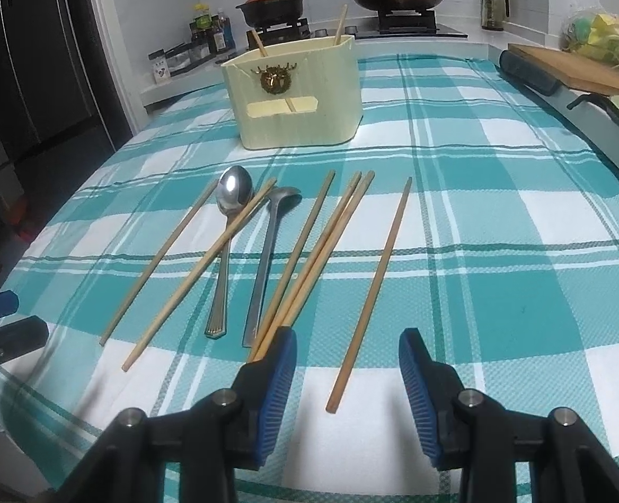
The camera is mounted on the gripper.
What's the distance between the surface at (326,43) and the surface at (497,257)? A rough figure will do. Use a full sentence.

The surface at (326,43) and the surface at (497,257) sit about 38 cm from each other.

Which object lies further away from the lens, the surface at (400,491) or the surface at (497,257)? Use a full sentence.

Of the surface at (400,491) and the surface at (497,257), the camera is farther from the surface at (497,257).

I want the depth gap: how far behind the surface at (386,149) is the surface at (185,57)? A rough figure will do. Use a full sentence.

The range offset of the surface at (185,57) beyond the surface at (386,149) is 55 cm.

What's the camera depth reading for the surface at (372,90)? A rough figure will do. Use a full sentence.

From where the picture was taken, the surface at (372,90) is about 53 cm away.

